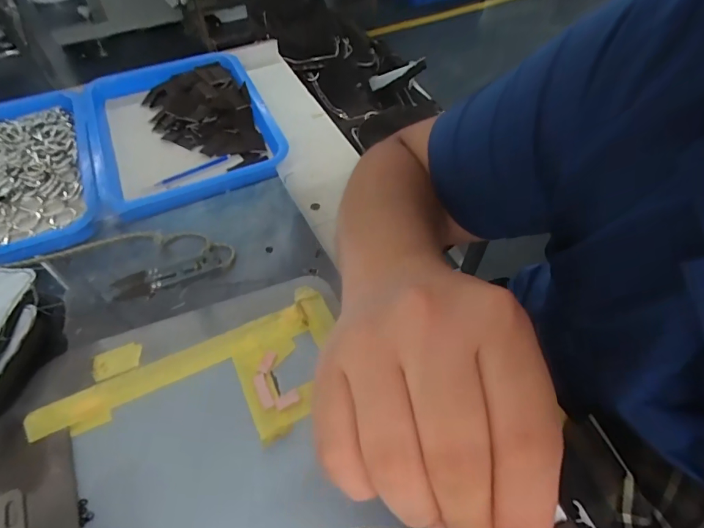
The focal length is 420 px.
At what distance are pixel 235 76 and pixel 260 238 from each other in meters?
0.305

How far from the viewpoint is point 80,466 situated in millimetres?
315

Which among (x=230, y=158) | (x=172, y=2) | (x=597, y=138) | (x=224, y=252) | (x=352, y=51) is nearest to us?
(x=597, y=138)

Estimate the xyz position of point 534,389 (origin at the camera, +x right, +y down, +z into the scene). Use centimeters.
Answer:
(5.8, 4.0, 13.2)

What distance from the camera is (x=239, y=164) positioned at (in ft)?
1.753

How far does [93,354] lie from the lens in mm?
365

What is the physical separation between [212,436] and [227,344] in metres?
0.079

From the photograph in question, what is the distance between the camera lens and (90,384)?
34.9 cm

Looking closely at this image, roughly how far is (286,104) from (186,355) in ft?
1.339

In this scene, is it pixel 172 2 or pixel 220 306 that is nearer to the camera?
pixel 220 306

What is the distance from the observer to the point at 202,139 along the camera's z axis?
55.9 centimetres

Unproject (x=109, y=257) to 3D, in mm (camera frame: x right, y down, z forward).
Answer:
(-250, -7, 431)

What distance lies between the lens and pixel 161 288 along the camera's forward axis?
1.333 feet

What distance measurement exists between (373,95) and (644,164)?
634 mm

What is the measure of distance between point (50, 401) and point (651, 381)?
1.487 ft

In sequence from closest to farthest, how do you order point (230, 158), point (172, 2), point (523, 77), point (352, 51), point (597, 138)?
point (597, 138) → point (523, 77) → point (230, 158) → point (352, 51) → point (172, 2)

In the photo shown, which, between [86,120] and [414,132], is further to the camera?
[86,120]

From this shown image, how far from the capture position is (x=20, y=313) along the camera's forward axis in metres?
0.361

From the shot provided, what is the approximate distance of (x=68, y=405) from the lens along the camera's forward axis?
33.8 centimetres

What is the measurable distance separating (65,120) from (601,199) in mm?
634

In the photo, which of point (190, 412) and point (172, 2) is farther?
point (172, 2)

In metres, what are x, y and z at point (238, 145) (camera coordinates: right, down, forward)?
(-0.154, -0.160, 0.562)

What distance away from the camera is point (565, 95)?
9.90 inches
